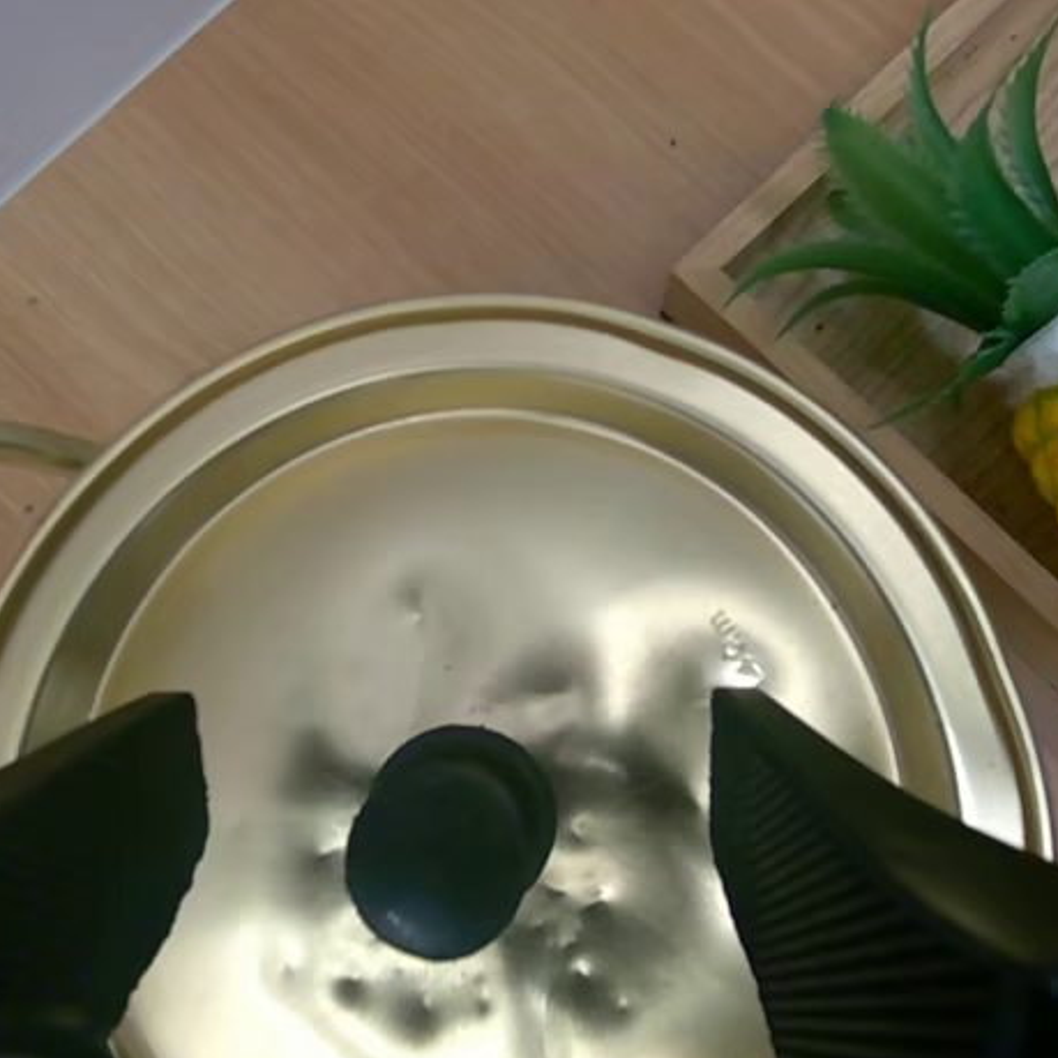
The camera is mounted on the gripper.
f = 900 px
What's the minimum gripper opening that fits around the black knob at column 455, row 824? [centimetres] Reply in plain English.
Width-wise, the black knob at column 455, row 824 comes in at 2.3 centimetres.
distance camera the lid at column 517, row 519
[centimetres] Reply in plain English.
Looking through the camera, the lid at column 517, row 519 is about 14.7 centimetres away.
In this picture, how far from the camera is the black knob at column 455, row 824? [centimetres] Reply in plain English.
The distance from the camera to the black knob at column 455, row 824 is 11.0 centimetres.
